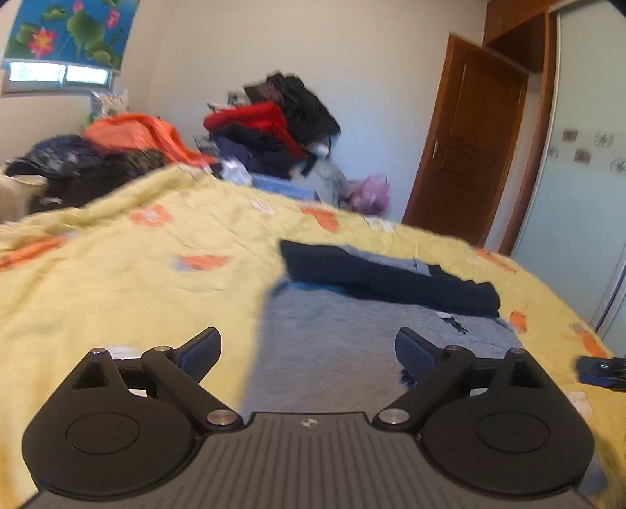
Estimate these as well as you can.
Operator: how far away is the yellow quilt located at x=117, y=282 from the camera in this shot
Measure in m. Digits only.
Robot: 0.31
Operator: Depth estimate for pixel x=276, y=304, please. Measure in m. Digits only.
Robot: 0.36
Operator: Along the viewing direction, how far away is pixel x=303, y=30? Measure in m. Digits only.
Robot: 1.95
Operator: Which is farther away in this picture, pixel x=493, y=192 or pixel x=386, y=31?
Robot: pixel x=493, y=192
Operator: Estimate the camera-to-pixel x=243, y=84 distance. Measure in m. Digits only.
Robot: 2.18
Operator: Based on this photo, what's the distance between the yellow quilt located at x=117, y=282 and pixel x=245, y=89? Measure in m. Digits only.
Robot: 1.97
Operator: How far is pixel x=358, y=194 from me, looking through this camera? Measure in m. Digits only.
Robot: 2.19
